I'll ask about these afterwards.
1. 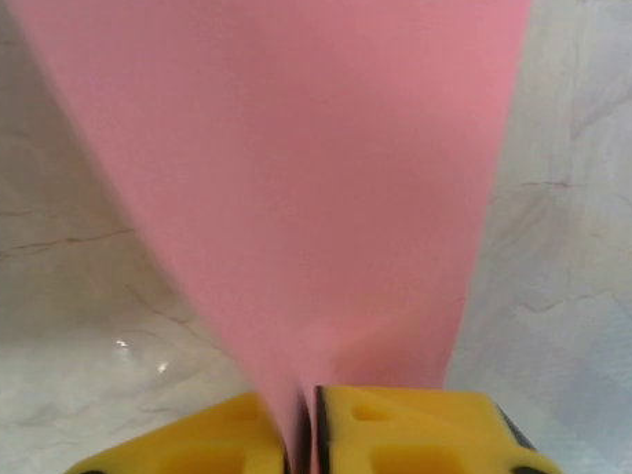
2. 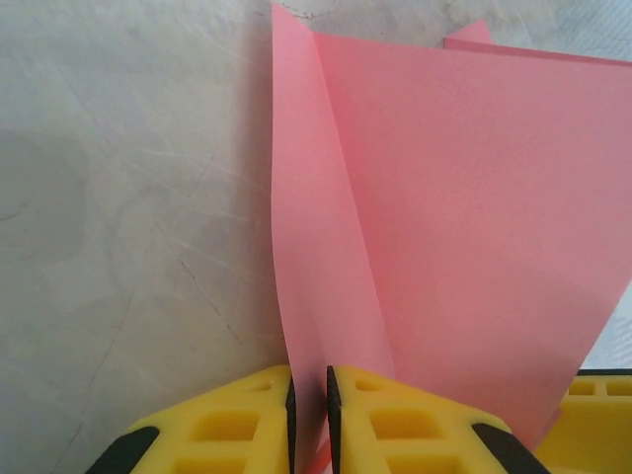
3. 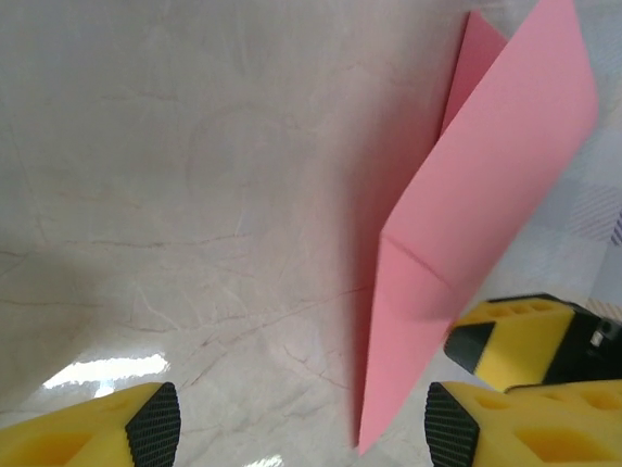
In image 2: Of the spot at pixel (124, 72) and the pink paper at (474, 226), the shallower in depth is the spot at pixel (124, 72).
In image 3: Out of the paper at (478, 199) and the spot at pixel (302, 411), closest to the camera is the spot at pixel (302, 411).
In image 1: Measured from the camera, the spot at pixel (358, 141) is 11.8 cm away.
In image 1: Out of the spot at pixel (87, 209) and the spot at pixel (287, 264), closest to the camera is the spot at pixel (87, 209).
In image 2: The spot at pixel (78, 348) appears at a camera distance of 6.6 cm.
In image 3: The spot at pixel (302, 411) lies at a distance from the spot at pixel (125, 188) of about 11.6 cm.
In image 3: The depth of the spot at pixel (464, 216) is 20.6 cm.
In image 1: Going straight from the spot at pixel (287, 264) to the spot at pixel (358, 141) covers 3.2 cm.
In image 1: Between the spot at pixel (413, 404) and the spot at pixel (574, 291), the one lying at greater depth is the spot at pixel (574, 291).
